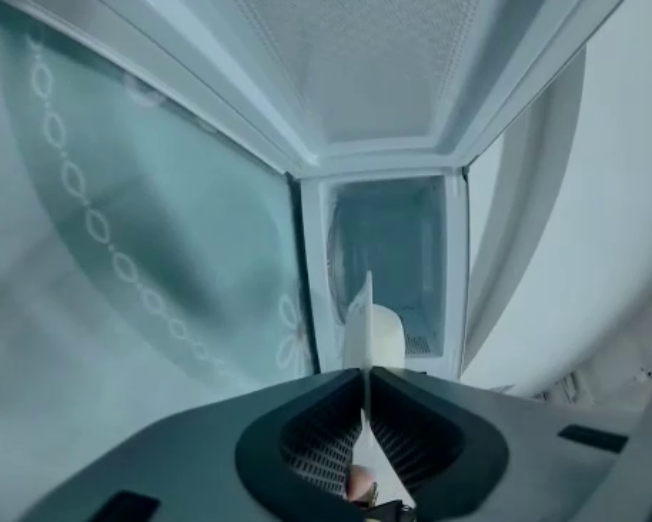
Q1. What's the range from the camera to pixel x=455, y=159?
A1. 210 millimetres

Q2. What's the camera depth reading for pixel x=344, y=153?
A2. 236 millimetres

Q3. How far from the camera would you say pixel x=457, y=73 is?
A3. 98 millimetres

Q4. At what distance from the camera does pixel x=552, y=343 appear?
A4. 975 millimetres

Q5. Give me the range from the camera to pixel x=521, y=220.
A5. 669 millimetres

Q6. Distance, pixel x=552, y=343 to pixel x=455, y=159?
A6. 1799 millimetres

